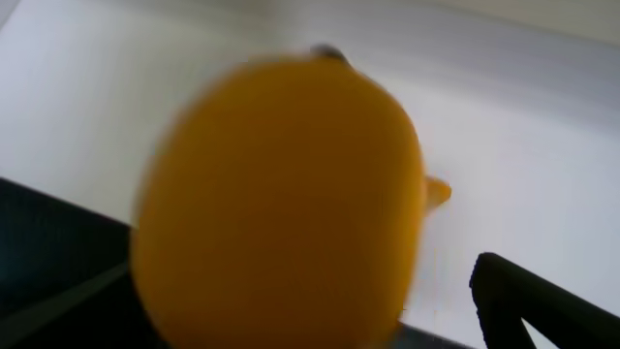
camera depth of the point at column 463, row 264 (mm)	160
measured depth of the point at column 51, row 220 (mm)	186
farther of the point at column 136, row 70 and the point at column 561, row 156	point at column 136, row 70
measured depth of the point at column 428, row 190 (mm)	172
